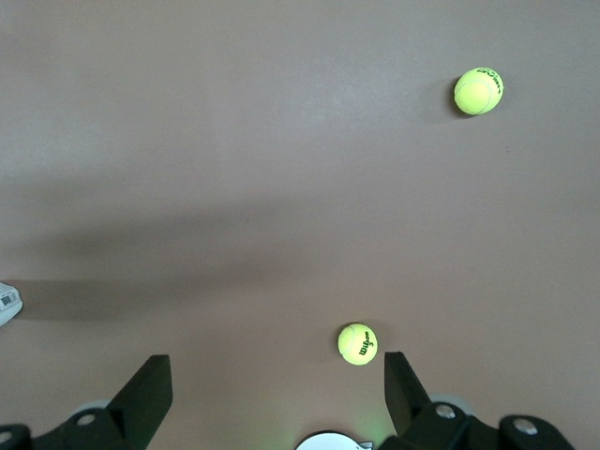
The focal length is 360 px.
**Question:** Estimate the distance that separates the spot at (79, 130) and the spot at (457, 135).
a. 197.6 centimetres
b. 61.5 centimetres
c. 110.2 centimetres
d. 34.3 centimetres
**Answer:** b. 61.5 centimetres

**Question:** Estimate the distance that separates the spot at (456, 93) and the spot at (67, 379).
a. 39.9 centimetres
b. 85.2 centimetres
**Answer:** b. 85.2 centimetres

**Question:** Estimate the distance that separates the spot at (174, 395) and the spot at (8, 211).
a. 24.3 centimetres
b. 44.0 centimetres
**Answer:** b. 44.0 centimetres

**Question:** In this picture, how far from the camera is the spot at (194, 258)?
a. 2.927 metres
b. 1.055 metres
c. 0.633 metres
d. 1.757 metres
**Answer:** c. 0.633 metres

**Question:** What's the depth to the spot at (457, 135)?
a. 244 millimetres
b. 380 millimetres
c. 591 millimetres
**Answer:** c. 591 millimetres

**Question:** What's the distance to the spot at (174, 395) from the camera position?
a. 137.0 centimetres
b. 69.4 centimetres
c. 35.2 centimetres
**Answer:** b. 69.4 centimetres

